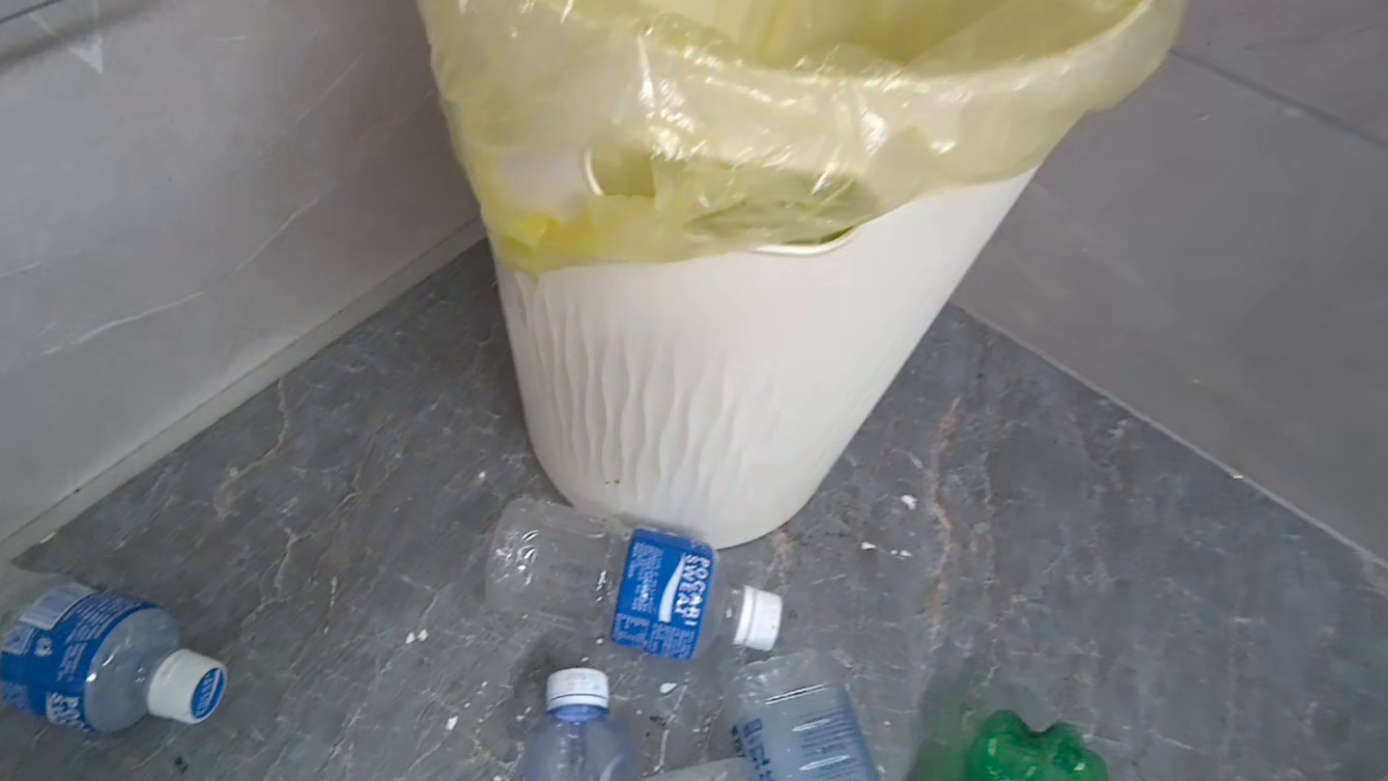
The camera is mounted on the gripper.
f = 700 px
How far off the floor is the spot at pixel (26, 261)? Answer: ~12.5 cm.
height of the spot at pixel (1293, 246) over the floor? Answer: ~11.1 cm.
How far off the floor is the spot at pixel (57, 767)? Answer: ~0.0 cm.
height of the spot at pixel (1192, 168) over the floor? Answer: ~12.5 cm.
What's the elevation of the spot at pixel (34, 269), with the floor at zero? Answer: ~12.0 cm.
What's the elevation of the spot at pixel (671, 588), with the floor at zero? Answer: ~6.3 cm.
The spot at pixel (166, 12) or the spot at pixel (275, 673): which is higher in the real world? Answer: The spot at pixel (166, 12).
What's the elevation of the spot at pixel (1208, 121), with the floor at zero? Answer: ~15.2 cm.
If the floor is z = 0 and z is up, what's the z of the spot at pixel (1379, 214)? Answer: ~14.5 cm.
